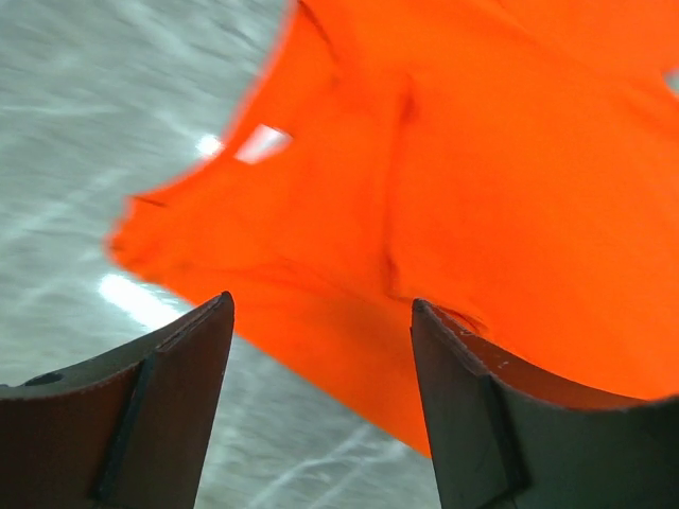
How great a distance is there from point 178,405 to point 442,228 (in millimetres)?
223

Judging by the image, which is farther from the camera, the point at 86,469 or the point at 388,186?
the point at 388,186

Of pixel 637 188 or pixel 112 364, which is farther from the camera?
pixel 637 188

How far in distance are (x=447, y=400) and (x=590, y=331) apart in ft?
0.848

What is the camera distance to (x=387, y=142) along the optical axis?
10.94 inches

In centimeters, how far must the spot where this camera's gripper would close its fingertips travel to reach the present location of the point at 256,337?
14.1

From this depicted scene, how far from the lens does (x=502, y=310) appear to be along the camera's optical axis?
297mm

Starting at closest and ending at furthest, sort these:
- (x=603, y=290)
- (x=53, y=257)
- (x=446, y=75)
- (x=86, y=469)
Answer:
(x=86, y=469) < (x=53, y=257) < (x=446, y=75) < (x=603, y=290)

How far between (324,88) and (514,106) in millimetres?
133

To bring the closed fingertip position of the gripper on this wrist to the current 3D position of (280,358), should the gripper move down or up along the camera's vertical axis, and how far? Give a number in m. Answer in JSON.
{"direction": "down", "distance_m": 0.051}

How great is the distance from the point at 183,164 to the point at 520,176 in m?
0.232

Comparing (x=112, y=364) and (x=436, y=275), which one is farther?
(x=436, y=275)

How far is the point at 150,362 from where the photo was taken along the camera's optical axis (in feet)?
0.286

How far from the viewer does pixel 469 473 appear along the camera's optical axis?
85 mm

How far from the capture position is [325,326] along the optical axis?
0.276m

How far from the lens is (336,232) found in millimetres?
275

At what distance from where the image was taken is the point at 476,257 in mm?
292

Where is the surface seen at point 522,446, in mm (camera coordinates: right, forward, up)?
(27, 60, -28)

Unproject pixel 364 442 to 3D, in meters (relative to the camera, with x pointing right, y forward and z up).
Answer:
(0.019, 0.290, -0.130)

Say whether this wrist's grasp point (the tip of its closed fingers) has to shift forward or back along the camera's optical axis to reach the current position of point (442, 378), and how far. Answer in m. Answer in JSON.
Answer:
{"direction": "back", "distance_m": 0.042}

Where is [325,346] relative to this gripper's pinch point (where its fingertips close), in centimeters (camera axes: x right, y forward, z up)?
(-0.3, 12.8, -4.2)

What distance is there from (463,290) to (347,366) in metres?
0.095

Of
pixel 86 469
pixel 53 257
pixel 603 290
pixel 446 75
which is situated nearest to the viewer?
pixel 86 469

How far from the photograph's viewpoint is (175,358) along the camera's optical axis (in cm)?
9.8

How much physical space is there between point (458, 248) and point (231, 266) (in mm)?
154

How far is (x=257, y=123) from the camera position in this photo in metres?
0.270

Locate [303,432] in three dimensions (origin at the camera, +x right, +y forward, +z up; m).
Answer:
(-0.023, 0.284, -0.120)
